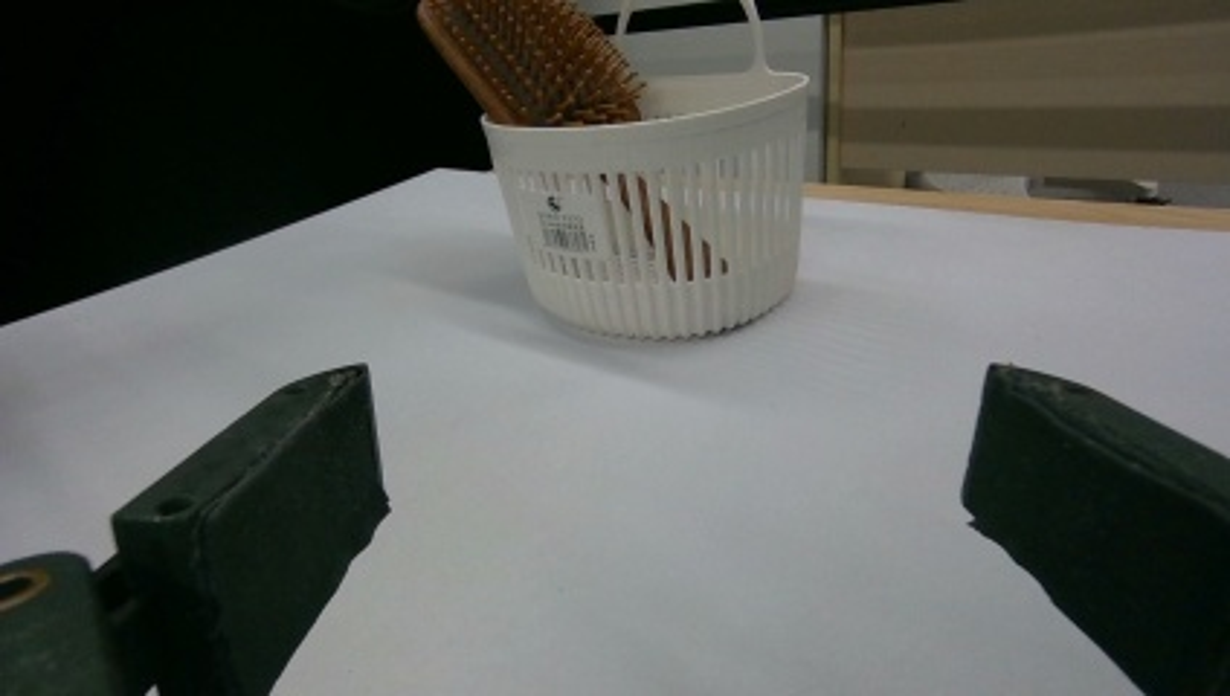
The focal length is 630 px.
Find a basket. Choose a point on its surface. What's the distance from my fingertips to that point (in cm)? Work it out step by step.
Where the fingertips would meet: at (663, 384), depth ≈ 11.2 cm
Basket: at (654, 201), depth ≈ 26.0 cm
Ahead = object depth - fingertip depth = 26.0 - 11.2 = 14.8 cm
Right of the fingertips ≈ 0.8 cm
Down from the fingertips ≈ -6.7 cm
Straight-line distance = √(ahead² + right² + down²) = √(14.8² + 0.8² + (-6.7)²) = 16.3 cm
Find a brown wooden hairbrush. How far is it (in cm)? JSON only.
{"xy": [541, 65], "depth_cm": 31.6}
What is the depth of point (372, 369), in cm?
31.7
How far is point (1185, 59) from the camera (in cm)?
103.2
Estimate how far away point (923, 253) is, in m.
0.343
